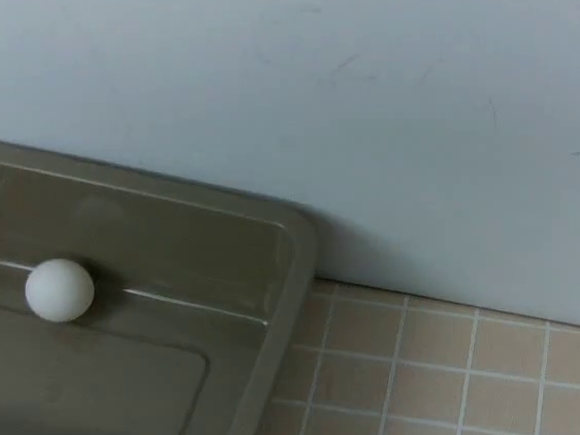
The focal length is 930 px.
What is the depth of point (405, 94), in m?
0.47
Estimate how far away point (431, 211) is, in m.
0.54
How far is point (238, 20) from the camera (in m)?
0.44
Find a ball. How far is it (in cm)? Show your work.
Pixel: (61, 290)
Edges: (59, 259), (59, 321)
Span in pixels = 321 - 259 = 62 px
Physical span ≈ 3.9 cm
Depth = focal length × physical span / span in pixels = 930 × 3.9 / 62 = 58.5 cm
